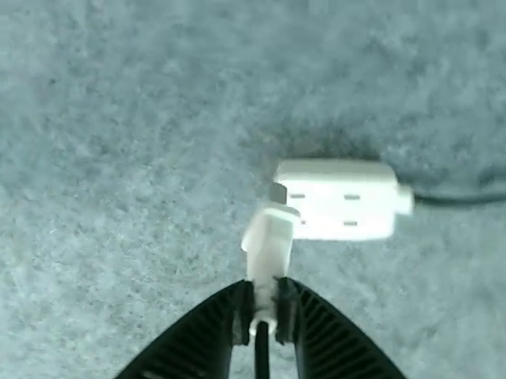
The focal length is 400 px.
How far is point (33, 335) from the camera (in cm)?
22.7
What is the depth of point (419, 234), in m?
0.19
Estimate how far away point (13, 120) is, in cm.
17.2
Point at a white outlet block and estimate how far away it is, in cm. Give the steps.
Position in the image: (338, 198)
Opposite edges: (342, 240), (344, 159)
Size in the image = √((344 − 342)² + (240 − 159)²) = 81 px
Actual size ≈ 3.4 cm
Depth = focal length × actual size ÷ size in the image = 400 × 3.4 ÷ 81 = 16.8 cm
